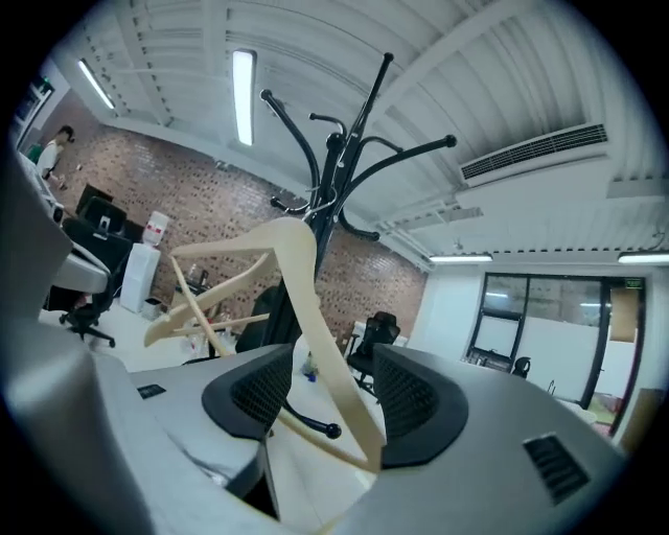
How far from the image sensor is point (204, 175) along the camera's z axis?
8.872 feet

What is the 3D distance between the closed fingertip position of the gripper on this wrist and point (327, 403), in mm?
3070

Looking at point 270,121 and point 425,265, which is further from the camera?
point 425,265

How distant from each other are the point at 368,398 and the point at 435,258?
4.08 metres

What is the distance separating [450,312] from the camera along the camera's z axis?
449.0 centimetres

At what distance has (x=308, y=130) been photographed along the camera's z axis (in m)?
2.38

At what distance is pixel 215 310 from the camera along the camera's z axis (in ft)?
8.35

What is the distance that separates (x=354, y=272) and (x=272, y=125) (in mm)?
3825

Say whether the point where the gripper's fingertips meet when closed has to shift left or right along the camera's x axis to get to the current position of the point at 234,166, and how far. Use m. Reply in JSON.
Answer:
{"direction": "left", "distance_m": 2.096}

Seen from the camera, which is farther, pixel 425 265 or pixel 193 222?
pixel 425 265

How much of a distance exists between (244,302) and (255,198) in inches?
88.25

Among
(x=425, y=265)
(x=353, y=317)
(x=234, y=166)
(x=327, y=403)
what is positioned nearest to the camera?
(x=327, y=403)

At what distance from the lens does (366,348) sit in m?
3.13

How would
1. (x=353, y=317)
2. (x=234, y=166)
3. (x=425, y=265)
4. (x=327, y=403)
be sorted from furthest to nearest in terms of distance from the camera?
(x=425, y=265), (x=353, y=317), (x=234, y=166), (x=327, y=403)

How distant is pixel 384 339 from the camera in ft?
10.14

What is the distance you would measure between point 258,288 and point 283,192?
87.32 inches

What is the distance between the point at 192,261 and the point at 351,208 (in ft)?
13.00

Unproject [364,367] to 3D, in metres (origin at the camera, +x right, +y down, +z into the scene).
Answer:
(0.615, 1.827, 2.439)

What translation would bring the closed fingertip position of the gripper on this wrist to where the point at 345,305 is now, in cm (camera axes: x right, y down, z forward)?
(45.1, 111.2, 401.4)

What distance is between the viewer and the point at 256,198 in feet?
10.51

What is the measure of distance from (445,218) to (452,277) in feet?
9.69

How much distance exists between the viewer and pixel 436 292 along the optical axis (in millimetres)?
5194

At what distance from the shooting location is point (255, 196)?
3.19m

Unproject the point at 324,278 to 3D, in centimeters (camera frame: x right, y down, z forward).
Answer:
(-9.7, 41.2, 385.0)

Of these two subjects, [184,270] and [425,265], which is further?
[425,265]

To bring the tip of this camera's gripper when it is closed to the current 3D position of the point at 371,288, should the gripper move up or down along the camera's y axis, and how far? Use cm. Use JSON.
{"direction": "down", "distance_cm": 73.8}

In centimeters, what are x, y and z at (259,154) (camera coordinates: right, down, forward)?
(-162.6, -254.3, 321.9)
